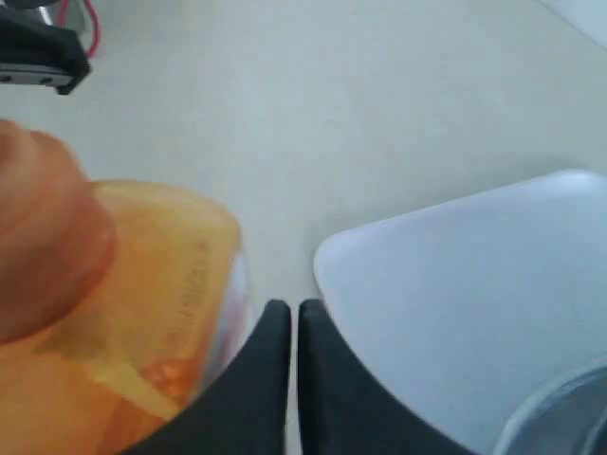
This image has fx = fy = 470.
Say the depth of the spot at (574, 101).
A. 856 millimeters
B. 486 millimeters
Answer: B. 486 millimeters
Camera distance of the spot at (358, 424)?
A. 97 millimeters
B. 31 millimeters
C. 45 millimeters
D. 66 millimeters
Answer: D. 66 millimeters
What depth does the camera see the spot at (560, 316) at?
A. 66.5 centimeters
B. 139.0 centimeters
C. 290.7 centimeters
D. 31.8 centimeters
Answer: D. 31.8 centimeters
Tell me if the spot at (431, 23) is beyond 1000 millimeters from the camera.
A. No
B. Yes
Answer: A. No
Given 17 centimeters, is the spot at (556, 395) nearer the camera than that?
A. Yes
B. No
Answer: B. No
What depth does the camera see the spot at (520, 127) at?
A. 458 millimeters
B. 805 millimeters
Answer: A. 458 millimeters
